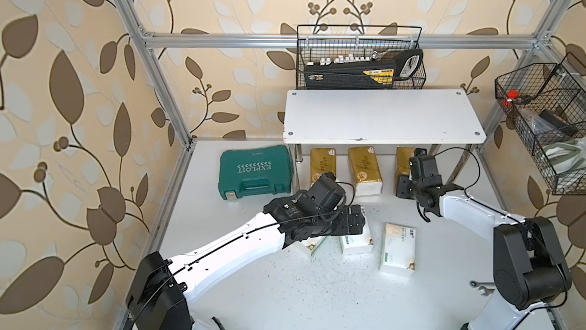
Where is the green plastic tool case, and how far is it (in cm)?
(245, 172), 106.6 cm
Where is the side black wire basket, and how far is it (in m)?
(535, 104), 0.895 m
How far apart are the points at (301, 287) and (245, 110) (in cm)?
66.2
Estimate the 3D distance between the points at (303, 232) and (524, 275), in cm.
36.1
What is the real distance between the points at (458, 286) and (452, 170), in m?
0.32
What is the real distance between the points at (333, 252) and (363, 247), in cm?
10.0
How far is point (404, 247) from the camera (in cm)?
89.0
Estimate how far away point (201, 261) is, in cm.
45.6
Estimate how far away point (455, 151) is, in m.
0.82
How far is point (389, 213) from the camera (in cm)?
102.2
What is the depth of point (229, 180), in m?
1.05
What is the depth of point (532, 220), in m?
0.51
